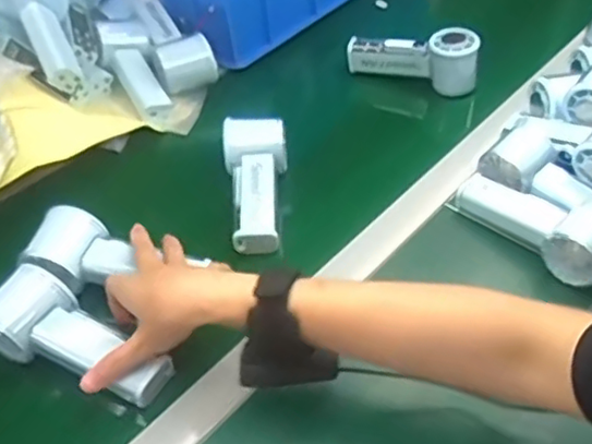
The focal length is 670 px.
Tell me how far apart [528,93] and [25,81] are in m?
0.526

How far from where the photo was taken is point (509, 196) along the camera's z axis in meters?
0.607

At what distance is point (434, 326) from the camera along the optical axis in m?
0.408

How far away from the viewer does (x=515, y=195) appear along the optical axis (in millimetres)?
606

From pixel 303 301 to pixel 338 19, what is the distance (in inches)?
26.83

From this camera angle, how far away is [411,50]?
31.26 inches

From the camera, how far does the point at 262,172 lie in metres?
0.661

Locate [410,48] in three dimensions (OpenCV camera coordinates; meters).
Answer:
(0.136, -0.204, 0.794)

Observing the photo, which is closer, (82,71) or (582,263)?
(582,263)

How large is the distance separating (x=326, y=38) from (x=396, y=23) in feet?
0.440

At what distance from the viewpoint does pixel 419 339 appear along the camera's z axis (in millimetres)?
413

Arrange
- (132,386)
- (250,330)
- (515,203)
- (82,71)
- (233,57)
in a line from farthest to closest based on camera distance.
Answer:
(233,57) > (82,71) > (515,203) > (132,386) > (250,330)

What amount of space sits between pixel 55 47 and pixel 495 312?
56.5 cm

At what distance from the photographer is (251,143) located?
679 mm

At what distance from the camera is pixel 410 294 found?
42.9 centimetres

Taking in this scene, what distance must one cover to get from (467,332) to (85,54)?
557 mm

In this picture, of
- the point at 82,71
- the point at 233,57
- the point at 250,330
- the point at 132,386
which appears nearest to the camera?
the point at 250,330

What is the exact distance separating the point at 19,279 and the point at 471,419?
1.209 feet

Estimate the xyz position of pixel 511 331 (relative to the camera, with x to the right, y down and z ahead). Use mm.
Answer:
(130, 65, 391)

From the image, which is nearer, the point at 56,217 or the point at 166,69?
the point at 56,217

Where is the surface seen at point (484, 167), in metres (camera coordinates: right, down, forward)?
(0.181, -0.052, 0.633)

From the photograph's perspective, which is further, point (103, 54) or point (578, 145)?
point (103, 54)

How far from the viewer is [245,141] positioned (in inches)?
26.78
